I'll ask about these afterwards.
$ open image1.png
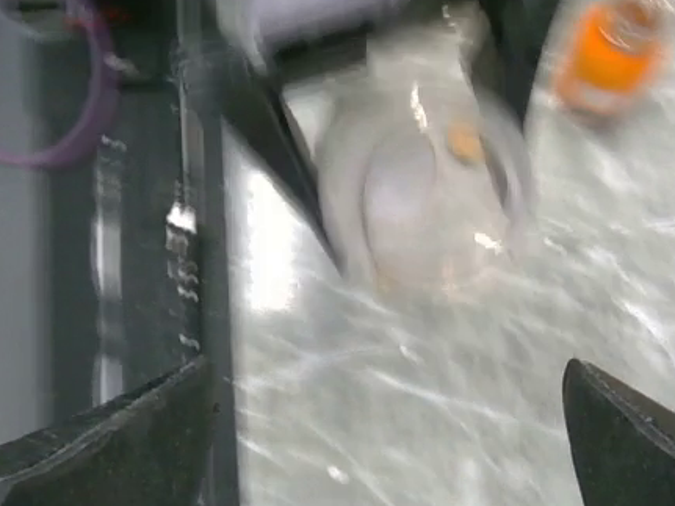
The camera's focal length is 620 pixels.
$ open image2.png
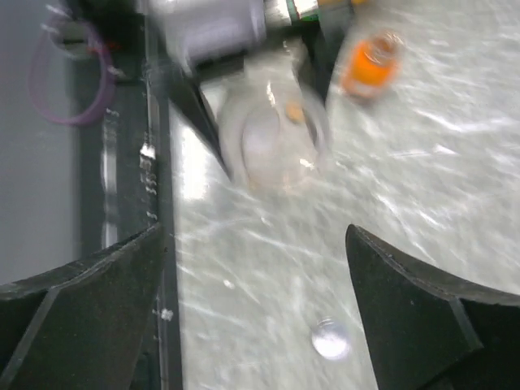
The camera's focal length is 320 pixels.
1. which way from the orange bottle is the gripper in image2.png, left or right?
Left.
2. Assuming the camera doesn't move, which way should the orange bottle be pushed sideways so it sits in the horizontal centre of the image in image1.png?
Left.
